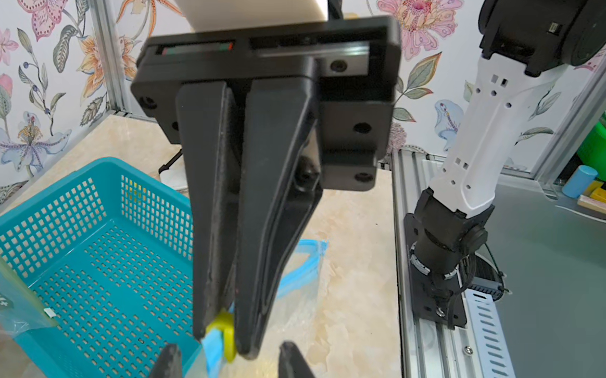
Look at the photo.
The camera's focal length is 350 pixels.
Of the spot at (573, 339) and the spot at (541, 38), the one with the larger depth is the spot at (573, 339).
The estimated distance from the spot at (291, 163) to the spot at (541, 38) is 0.357 meters.
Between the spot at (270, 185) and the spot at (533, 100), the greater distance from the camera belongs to the spot at (533, 100).
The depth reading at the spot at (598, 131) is 0.780 meters.
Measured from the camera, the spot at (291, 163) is 0.109 meters away.
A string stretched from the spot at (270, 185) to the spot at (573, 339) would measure 0.641 meters.
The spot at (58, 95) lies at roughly 0.683 meters from the camera.
